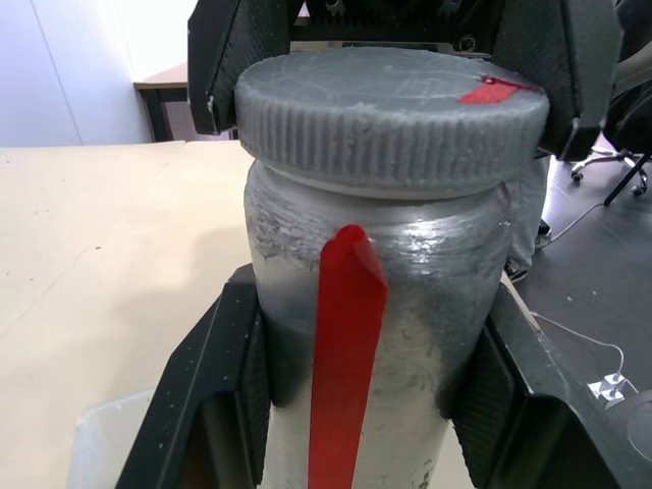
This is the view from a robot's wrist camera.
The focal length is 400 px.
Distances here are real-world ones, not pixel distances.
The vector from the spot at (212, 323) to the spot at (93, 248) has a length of 38.0cm.
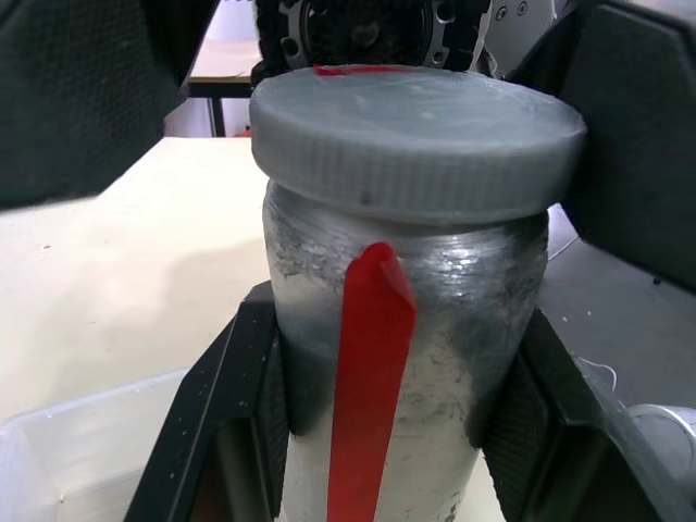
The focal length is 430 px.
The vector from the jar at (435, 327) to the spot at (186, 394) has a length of 3.7cm.
